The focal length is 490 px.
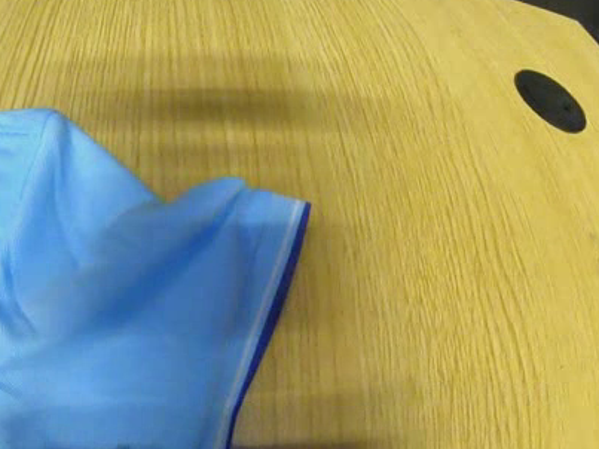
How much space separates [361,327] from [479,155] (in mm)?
110

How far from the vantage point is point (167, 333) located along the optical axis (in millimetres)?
141

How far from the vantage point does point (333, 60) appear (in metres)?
0.221

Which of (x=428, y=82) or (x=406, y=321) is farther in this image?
(x=428, y=82)

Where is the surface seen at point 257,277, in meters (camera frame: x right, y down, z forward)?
(-0.013, 0.020, 0.156)

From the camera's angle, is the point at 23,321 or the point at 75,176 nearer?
the point at 23,321

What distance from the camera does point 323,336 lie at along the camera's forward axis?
15.0 centimetres

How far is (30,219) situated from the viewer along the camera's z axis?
14.7cm

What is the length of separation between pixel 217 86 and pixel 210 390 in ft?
0.454

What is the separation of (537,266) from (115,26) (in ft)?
0.756

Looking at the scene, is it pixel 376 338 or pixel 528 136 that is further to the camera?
pixel 528 136

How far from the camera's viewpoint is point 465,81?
23.6cm

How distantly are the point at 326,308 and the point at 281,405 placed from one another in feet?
0.125

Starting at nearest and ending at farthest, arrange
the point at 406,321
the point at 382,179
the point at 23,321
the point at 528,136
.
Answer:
the point at 23,321 → the point at 406,321 → the point at 382,179 → the point at 528,136

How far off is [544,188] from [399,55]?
0.103m

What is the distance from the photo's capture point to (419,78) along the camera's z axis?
0.227 m

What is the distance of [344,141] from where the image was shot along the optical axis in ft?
0.631

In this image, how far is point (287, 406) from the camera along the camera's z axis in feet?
0.447

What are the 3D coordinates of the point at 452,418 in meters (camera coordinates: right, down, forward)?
(0.056, 0.071, 0.145)

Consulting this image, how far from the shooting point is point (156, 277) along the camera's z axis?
0.148 meters

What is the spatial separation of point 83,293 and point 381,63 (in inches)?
7.26

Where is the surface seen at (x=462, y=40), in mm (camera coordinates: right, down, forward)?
(106, -125, 260)

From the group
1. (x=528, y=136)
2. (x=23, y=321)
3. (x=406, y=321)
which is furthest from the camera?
(x=528, y=136)
